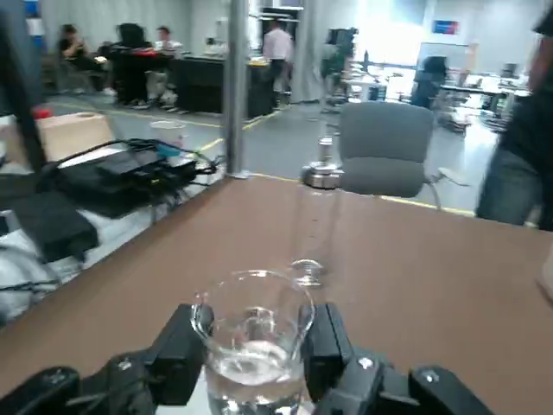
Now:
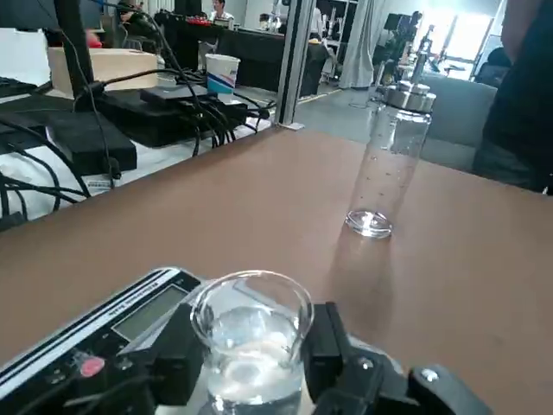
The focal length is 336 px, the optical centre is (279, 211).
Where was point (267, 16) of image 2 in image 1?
[213, 41]
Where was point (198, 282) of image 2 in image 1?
hidden
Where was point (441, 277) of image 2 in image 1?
[365, 314]
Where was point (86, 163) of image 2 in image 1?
[53, 250]
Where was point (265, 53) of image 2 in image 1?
[215, 78]
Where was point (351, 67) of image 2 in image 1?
[299, 84]
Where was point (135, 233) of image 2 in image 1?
[107, 318]
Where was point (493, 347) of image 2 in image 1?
[400, 370]
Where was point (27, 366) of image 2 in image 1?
out of view
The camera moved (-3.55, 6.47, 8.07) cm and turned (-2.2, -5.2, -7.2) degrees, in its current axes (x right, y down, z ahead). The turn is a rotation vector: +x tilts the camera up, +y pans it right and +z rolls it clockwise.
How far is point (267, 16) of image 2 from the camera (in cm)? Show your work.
Same point in image 1: (213, 41)
Lens distortion: small
Corrected for the turn = (213, 41) rotated by (2.2, 5.2, 7.2) degrees = (266, 21)
Disparity in y = 21 - 16 = 5 px, too small to triangulate
Depth by eye ~ 594.0 cm
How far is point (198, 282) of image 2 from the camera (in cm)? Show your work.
Same point in image 1: hidden, so can't triangulate
Depth by eye ~ 26.3 cm
